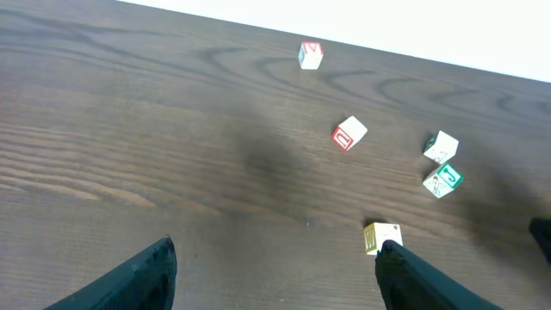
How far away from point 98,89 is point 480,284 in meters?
0.55

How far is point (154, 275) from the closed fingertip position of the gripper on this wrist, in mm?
38

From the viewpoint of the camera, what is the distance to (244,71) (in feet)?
1.45

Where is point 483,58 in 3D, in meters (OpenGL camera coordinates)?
(0.393, 0.185, -0.528)

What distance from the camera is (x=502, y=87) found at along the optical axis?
533 millimetres

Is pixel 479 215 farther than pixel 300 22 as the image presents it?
No

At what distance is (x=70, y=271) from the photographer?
0.889 feet

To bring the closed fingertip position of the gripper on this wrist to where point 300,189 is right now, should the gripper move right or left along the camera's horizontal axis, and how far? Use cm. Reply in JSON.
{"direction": "right", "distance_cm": 3.1}

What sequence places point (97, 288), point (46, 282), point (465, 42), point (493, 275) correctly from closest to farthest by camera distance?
1. point (97, 288)
2. point (46, 282)
3. point (493, 275)
4. point (465, 42)

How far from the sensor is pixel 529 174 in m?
0.43

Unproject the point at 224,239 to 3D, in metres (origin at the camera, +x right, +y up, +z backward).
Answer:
(-0.059, -0.093, -0.310)

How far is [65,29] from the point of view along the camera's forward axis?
1.400 feet

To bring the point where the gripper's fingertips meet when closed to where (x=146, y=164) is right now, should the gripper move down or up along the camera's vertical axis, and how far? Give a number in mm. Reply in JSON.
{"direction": "up", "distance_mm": 24}

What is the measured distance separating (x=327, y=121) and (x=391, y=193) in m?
0.14

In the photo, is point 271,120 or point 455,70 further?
point 455,70

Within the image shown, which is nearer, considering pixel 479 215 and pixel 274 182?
pixel 274 182

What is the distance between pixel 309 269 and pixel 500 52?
0.54 meters

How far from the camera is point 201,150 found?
0.36 meters

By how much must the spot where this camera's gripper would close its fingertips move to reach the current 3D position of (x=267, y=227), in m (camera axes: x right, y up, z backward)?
(-0.011, -0.049, -0.229)

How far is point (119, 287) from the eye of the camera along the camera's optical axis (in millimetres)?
64

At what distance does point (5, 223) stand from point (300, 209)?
311 mm

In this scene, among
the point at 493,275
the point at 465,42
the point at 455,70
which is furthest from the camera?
the point at 455,70

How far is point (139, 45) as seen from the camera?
0.43 m

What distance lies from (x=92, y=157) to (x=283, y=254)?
254mm

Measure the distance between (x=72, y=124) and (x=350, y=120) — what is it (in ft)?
1.19

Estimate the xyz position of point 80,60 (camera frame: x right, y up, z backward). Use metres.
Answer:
(-0.286, 0.138, -0.402)

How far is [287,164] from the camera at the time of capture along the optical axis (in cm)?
37.1
